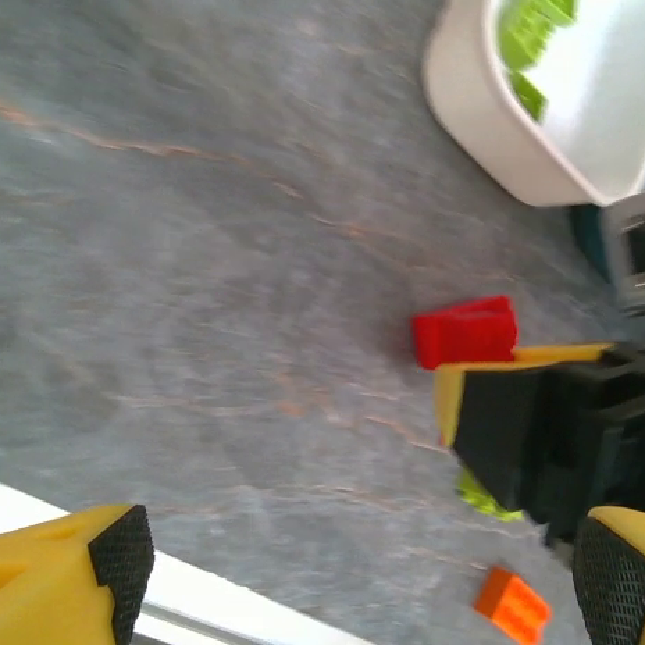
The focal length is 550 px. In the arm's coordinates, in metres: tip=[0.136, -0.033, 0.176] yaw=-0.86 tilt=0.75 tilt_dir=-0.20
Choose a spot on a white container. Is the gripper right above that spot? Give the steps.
White container: at (608, 71)
Where the gripper would land: (131, 406)
Offset right in the image ≈ 0.343 m
Offset up in the image ≈ 0.219 m
Image right, in the arm's axes = (cos(yaw), sin(yaw)) = (cos(-0.86), sin(-0.86)) = (0.652, -0.758)
Image up, in the arm's axes = (-sin(yaw), cos(yaw)) = (0.758, 0.652)
Move = offset right · image right + offset up · image up = 0.343 · (0.652, -0.758) + 0.219 · (0.758, 0.652) = (0.390, -0.117) m
Goal = tip + move = (0.136, -0.033) + (0.390, -0.117) = (0.526, -0.150) m
Length of the move = √(0.390² + (-0.117)²) = 0.407 m
Lined up (within 0.02 m)? 0.407 ≥ 0.02, so no
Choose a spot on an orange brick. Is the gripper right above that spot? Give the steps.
Orange brick: at (506, 602)
Where the gripper would land: (131, 406)
Offset right in the image ≈ 0.220 m
Offset up in the image ≈ -0.148 m
Image right, in the arm's axes = (cos(yaw), sin(yaw)) = (cos(-0.86), sin(-0.86)) = (0.652, -0.758)
Image up, in the arm's axes = (-sin(yaw), cos(yaw)) = (0.758, 0.652)
Move = offset right · image right + offset up · image up = 0.220 · (0.652, -0.758) + (-0.148) · (0.758, 0.652) = (0.031, -0.263) m
Goal = tip + move = (0.136, -0.033) + (0.031, -0.263) = (0.167, -0.296) m
Length of the move = √(0.031² + (-0.263)²) = 0.265 m
Lined up (within 0.02 m)? 0.265 ≥ 0.02, so no
